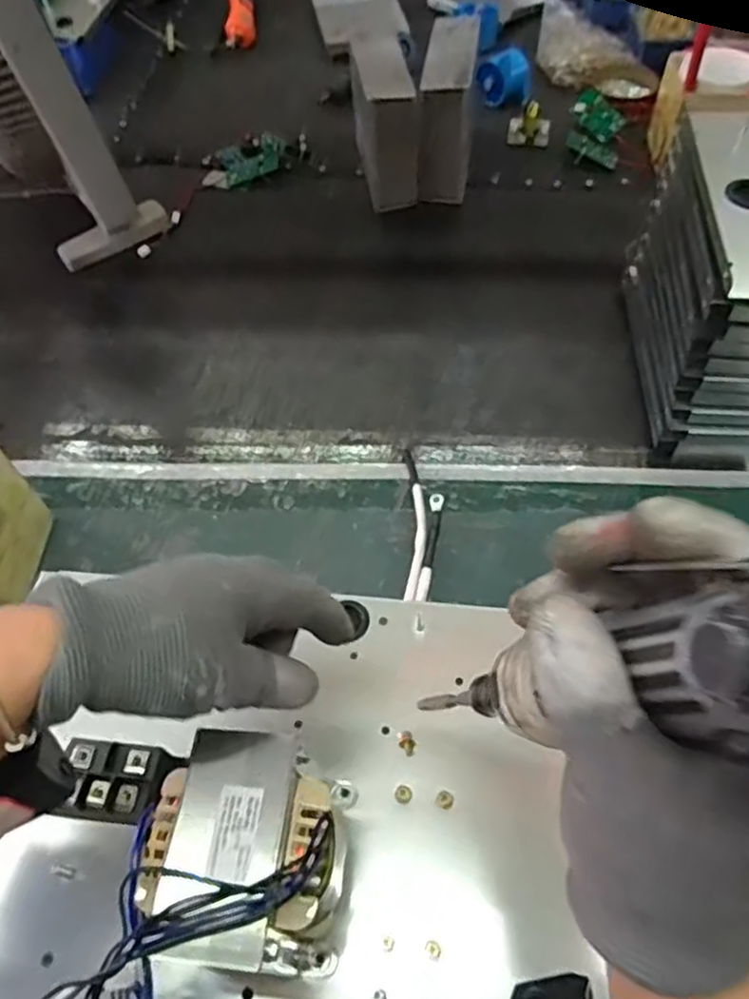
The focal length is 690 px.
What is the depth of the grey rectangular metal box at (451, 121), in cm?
90.8
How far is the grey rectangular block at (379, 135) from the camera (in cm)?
90.3
